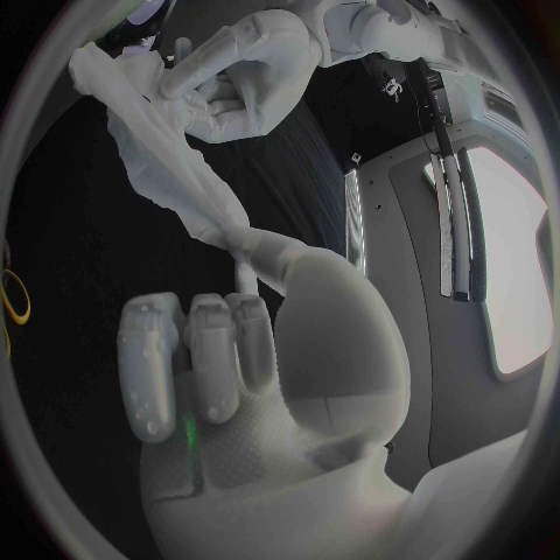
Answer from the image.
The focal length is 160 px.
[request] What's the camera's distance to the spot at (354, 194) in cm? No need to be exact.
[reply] about 217 centimeters
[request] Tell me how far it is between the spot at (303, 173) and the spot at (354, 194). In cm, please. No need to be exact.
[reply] about 136 centimeters
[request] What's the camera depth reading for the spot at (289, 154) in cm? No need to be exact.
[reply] about 115 centimeters
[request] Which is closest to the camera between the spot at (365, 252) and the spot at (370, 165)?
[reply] the spot at (365, 252)
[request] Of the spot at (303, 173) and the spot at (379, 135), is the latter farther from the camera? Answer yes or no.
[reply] yes
